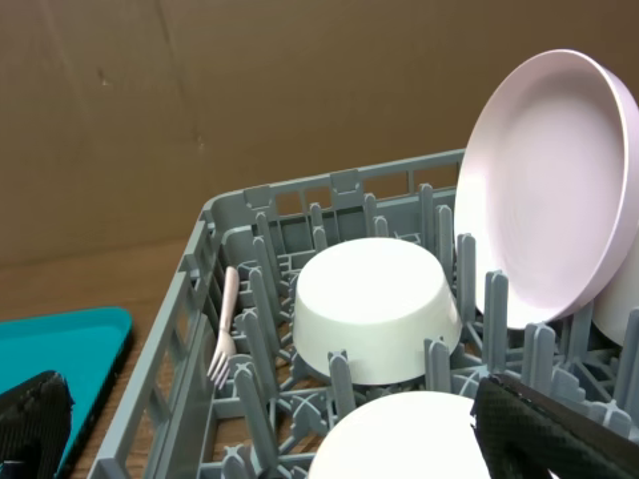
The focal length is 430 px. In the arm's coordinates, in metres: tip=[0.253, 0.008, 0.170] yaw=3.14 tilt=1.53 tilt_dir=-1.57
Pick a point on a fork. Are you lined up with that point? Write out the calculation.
Fork: at (225, 331)
Going straight down, the gripper lands: below the picture
Gap right in the picture ~ -0.073 m
Gap up in the picture ~ 0.229 m
Picture right, in the arm's axes = (cos(yaw), sin(yaw)) = (cos(3.14), sin(3.14)) = (-1.000, 0.002)
Picture up, in the arm's axes = (-sin(yaw), cos(yaw)) = (-0.002, -1.000)
Move = gap right * picture right + gap up * picture up = -0.073 * (-1.000, 0.002) + 0.229 * (-0.002, -1.000) = (0.073, -0.229) m
Target = tip + move = (0.253, 0.008) + (0.073, -0.229) = (0.326, -0.221) m
Distance to move = sqrt(0.073**2 + (-0.229)**2) = 0.240 m
Lined up (within 0.02 m)? 0.240 >= 0.02, so no
